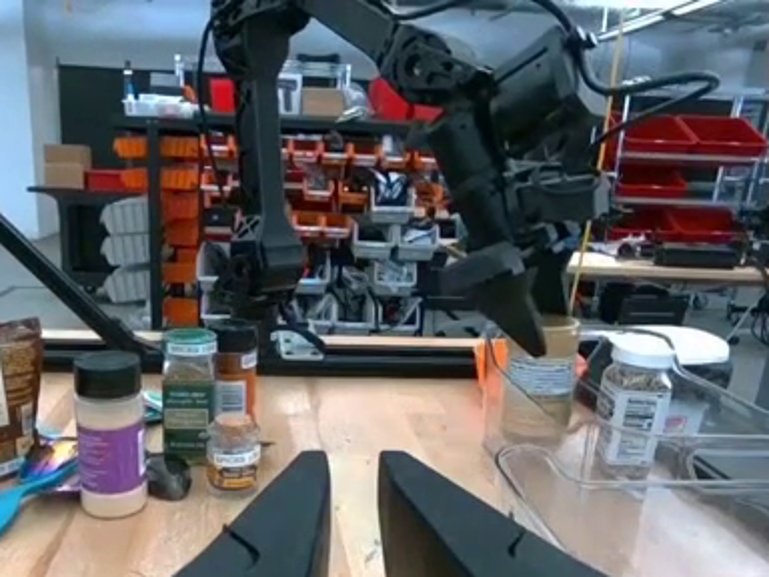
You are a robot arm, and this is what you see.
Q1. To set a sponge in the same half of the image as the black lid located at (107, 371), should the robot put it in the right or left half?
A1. left

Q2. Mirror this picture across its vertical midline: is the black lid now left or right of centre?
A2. right

